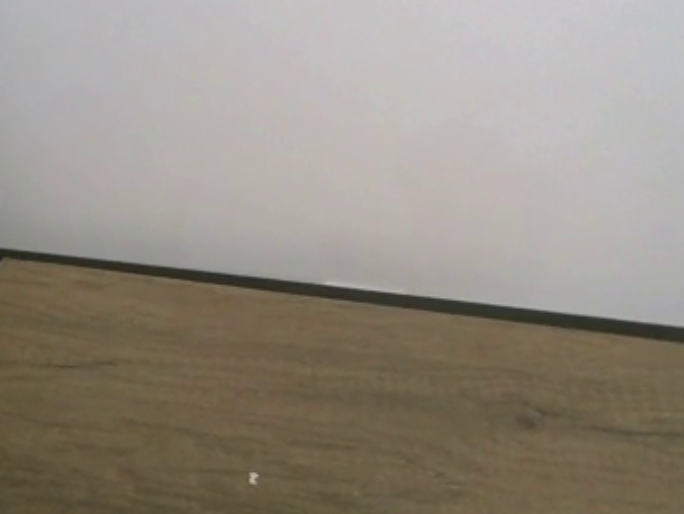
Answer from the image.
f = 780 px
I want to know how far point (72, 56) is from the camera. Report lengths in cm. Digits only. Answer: 49.5
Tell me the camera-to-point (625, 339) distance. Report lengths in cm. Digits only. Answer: 56.6
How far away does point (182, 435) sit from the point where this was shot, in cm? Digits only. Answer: 45.1
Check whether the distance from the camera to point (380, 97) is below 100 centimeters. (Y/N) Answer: Y
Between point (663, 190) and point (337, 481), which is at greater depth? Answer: point (663, 190)
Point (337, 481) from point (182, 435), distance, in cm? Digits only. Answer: 9.6
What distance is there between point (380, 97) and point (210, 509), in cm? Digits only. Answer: 27.2
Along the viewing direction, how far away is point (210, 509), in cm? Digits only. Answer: 41.4
